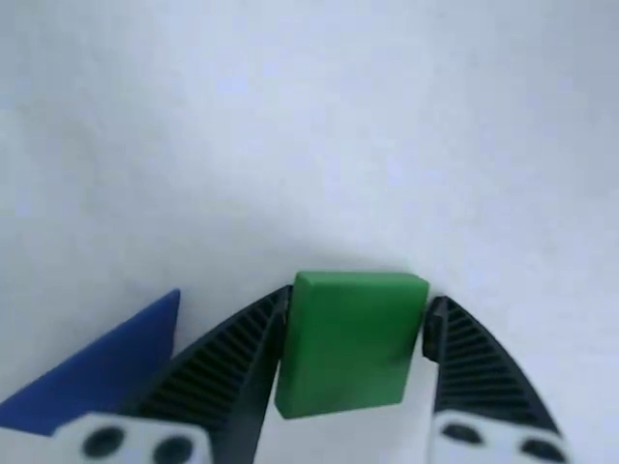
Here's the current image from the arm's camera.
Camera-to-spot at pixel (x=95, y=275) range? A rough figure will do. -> 131 millimeters
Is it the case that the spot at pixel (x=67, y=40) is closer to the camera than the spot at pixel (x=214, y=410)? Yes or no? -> no
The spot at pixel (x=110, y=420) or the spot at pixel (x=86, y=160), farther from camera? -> the spot at pixel (x=86, y=160)
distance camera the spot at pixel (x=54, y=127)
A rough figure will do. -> 119 millimeters
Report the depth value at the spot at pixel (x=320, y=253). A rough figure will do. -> 129 millimeters
